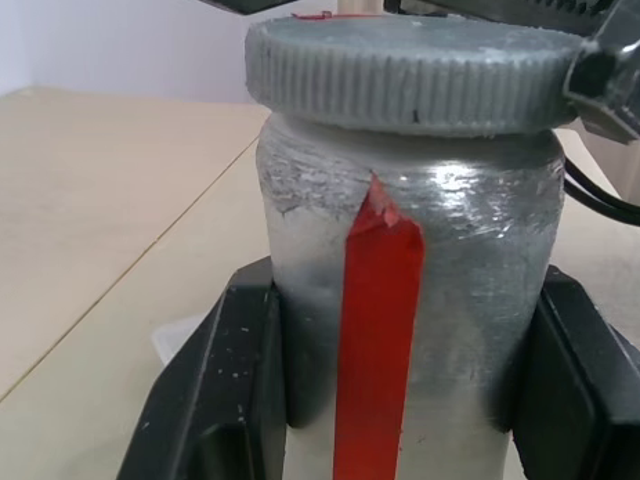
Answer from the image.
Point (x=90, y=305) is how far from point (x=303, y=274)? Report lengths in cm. 27.7 centimeters
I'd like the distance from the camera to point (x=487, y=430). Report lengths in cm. 7.7 centimeters
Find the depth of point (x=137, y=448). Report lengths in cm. 6.1 centimeters
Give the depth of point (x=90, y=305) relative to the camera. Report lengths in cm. 31.4 centimeters
